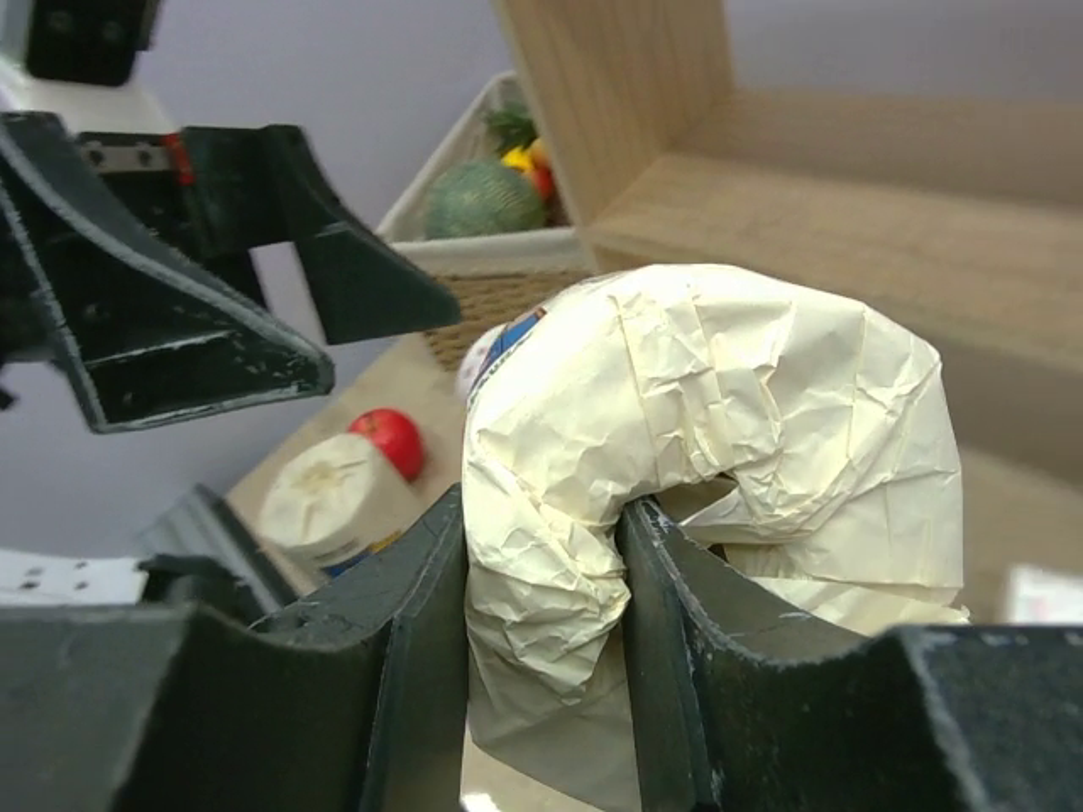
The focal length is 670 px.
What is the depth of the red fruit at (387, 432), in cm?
66.1
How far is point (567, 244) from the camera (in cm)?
56.5
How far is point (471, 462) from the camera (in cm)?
11.4
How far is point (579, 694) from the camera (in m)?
0.116
